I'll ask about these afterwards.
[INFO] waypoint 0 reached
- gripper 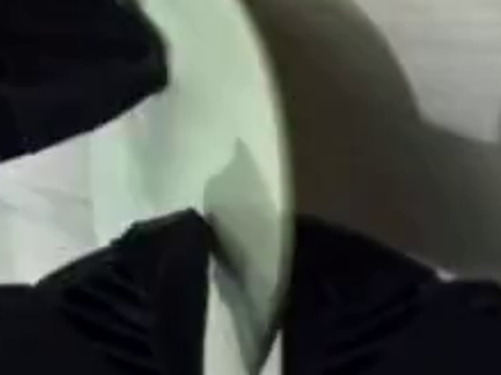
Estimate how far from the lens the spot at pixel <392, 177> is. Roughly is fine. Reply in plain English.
Around 21 centimeters.

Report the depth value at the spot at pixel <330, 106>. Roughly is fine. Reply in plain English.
Estimated at 21 centimeters.

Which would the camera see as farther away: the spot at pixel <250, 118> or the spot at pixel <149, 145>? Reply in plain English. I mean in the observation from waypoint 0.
The spot at pixel <149, 145> is farther.

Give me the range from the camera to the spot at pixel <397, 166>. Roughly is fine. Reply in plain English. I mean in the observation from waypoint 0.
Estimated at 20 centimeters.

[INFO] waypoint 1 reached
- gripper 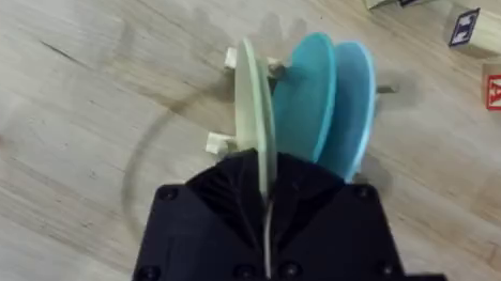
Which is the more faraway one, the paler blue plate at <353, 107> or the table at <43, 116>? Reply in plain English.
Probably the table.

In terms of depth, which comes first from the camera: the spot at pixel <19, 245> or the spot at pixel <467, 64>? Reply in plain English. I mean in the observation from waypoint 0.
The spot at pixel <467, 64> is the nearer one.

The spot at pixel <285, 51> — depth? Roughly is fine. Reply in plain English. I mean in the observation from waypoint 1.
The camera is 32 centimeters from the spot at pixel <285, 51>.

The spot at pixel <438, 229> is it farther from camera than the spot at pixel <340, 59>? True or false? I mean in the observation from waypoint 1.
true

